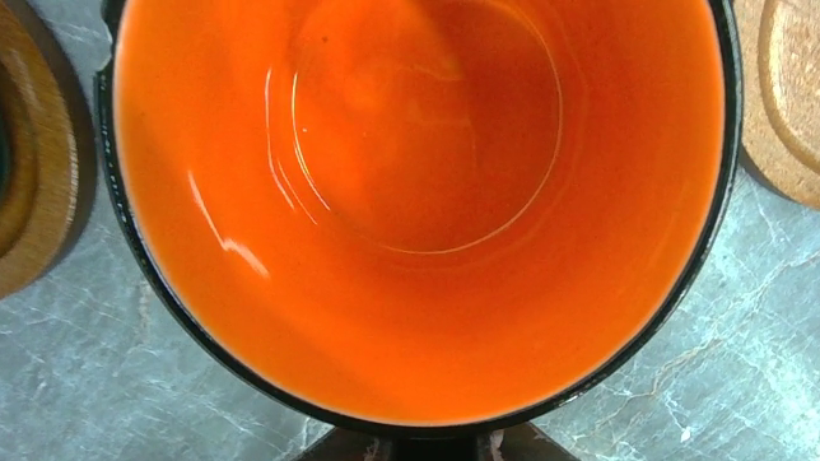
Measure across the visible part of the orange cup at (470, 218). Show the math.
Real span ≈ 9.3 cm
Edge pixels: (121, 218), (720, 218)
Span in pixels = 720 − 121 = 599 px
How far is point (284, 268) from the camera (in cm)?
11.4
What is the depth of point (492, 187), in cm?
15.4
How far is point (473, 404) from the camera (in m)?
0.096
